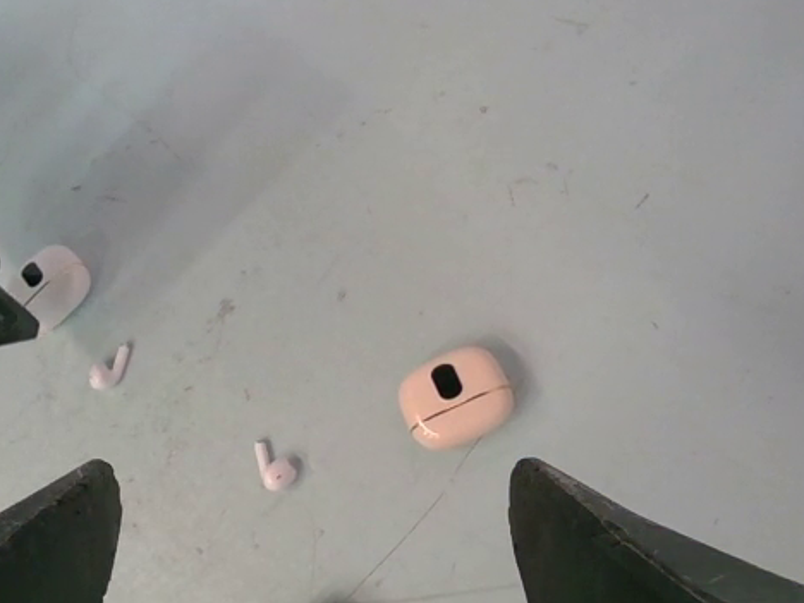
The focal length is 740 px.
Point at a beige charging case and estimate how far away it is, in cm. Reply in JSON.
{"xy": [456, 399], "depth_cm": 36.0}
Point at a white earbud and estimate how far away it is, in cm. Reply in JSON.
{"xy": [279, 473], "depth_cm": 39.2}
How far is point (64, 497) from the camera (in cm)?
12.0
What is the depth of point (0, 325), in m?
0.406
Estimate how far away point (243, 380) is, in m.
0.424
